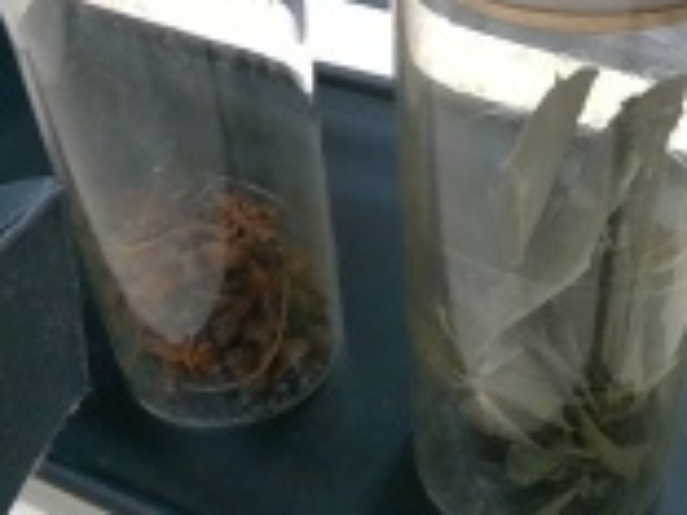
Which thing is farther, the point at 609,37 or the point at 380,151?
the point at 380,151

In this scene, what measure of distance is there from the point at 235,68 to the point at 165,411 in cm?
11.0

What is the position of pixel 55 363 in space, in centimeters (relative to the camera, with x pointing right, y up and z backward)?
(-2.7, -1.0, -9.4)

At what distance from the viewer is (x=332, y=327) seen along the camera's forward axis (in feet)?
0.898

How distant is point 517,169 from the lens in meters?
0.161

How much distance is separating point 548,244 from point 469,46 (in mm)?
42

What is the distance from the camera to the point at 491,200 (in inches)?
6.62

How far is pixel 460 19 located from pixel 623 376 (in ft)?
0.289

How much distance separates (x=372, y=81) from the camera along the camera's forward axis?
381mm

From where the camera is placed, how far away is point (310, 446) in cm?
26.4

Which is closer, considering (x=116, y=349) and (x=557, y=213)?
(x=557, y=213)

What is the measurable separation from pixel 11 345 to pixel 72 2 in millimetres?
117

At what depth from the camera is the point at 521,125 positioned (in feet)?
0.506

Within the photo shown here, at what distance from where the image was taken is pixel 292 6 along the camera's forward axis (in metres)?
0.210

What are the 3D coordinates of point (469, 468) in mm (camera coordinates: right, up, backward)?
(29, -48, -224)

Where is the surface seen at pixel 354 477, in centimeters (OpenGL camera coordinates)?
(0.3, -5.7, -25.7)

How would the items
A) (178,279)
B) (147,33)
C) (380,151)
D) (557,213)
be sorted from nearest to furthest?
1. (557,213)
2. (147,33)
3. (178,279)
4. (380,151)

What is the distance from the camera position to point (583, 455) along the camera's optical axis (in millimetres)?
212

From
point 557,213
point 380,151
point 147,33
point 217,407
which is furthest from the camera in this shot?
point 380,151

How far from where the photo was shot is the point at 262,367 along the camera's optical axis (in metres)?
0.259

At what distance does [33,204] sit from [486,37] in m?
0.082
